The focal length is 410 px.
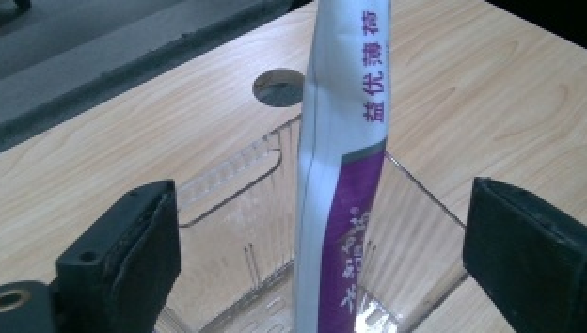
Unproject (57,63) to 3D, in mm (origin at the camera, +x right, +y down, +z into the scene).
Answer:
(-805, -353, 1371)

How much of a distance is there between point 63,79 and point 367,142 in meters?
1.429

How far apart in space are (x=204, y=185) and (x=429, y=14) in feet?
1.184

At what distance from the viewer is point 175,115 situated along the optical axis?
1.110ft

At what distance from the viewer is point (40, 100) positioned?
4.132 ft

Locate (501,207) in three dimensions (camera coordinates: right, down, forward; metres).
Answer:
(0.044, 0.009, 0.088)

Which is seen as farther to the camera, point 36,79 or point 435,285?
point 36,79

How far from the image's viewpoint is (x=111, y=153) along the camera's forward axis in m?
0.314

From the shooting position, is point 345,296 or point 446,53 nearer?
point 345,296

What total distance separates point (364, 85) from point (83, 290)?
0.110 m

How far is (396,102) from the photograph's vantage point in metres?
0.346

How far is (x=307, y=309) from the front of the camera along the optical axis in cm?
17.8

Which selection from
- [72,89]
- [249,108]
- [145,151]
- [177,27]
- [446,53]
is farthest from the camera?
[177,27]

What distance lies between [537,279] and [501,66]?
347mm

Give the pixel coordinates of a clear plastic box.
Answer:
(230, 200)

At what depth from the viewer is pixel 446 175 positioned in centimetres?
29.8

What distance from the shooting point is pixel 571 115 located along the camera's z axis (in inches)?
13.21

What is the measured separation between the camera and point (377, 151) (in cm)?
15.3
